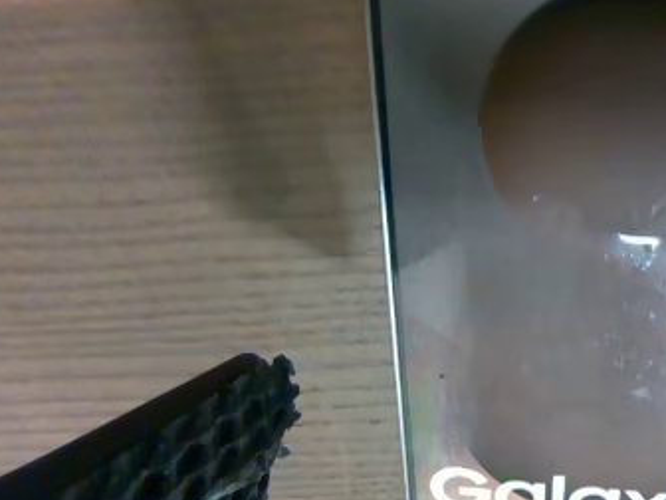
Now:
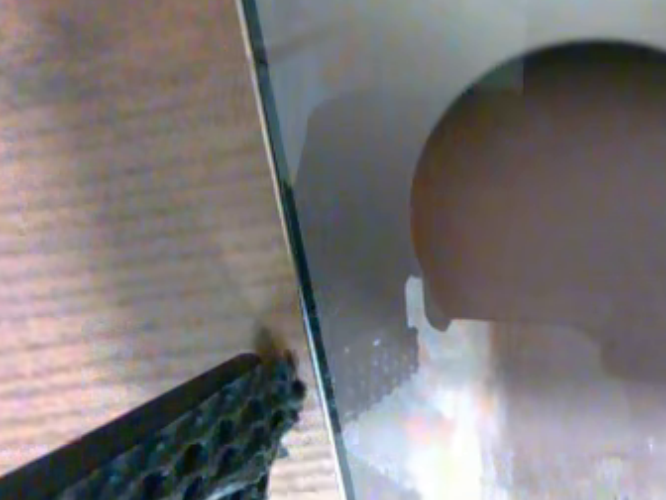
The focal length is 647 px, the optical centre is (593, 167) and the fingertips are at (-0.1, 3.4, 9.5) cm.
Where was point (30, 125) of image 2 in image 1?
[159, 11]
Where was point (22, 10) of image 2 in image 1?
out of view
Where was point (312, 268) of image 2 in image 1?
[394, 177]
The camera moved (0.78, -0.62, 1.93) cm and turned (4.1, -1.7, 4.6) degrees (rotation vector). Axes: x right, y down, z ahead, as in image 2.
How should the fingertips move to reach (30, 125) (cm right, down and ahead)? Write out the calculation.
Same point in image 1: (159, 11)
Lens distortion: small
Corrected for the turn = (159, 11) rotated by (-4.1, 1.7, -4.6) degrees = (183, 95)
Shift in x = 183 - 30 = 153 px
Pixels from centre = 183 - 593 = -410 px
Depth = (focal length * move right - pixels from centre * move ahead) / shift = (647 * 0.78 - (-410) * 1.93) / 153 = (504.66 - (-791.3)) / 153 = 1295.96 / 153 = 8.5 cm
Right of the camera = (x - centre x) * depth / focal length = (30 - 593) * 8.5 / 647 = -7.4 cm
Down from the camera = (y - centre y) * depth / focal length = (125 - 167) * 8.5 / 647 = -0.6 cm
From the fingertips = (right, down, depth) - fingertips = (-7.4, -0.6, 8.5) - (-0.1, 3.4, 9.5) = (-7.3, -4.0, -1.0) cm
Is that point where the fingertips would close? no
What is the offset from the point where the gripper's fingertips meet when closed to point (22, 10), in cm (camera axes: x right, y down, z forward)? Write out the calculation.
Same point in image 1: out of view, so can't triangulate
Depth ~ 7.8 cm
Right of the camera = (x - centre x) * depth / focal length = (22 - 593) * 7.8 / 647 = -6.9 cm
Down from the camera = (y - centre y) * depth / focal length = (10 - 167) * 7.8 / 647 = -1.9 cm
From the fingertips = (right, down, depth) - fingertips = (-6.9, -1.9, 7.8) - (-0.1, 3.4, 9.5) = (-6.8, -5.3, -1.7) cm
Is that point where the fingertips would close? no
